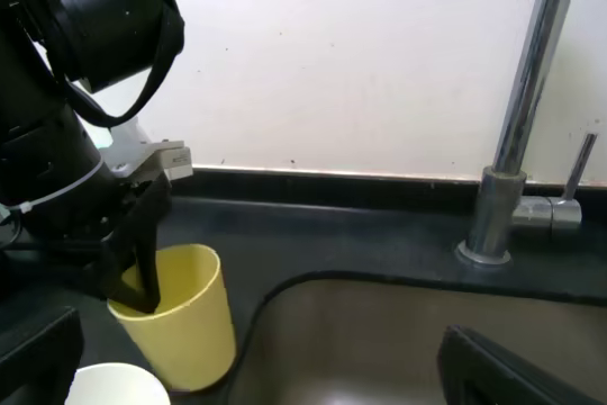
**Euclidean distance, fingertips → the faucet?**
approximately 36.6 cm

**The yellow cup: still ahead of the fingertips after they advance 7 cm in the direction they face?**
yes

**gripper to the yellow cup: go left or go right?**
left

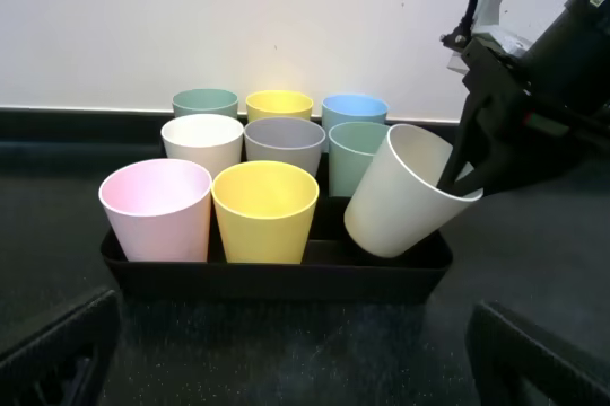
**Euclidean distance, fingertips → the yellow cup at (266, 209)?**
approximately 20.7 cm

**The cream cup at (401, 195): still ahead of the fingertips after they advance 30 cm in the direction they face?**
no

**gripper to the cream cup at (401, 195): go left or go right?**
right

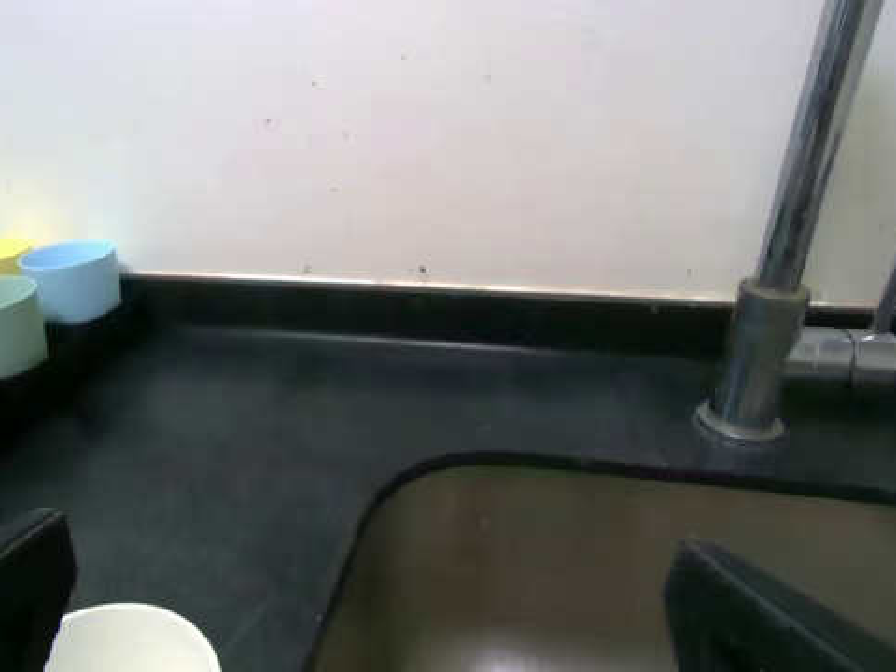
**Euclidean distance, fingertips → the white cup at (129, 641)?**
approximately 13.3 cm

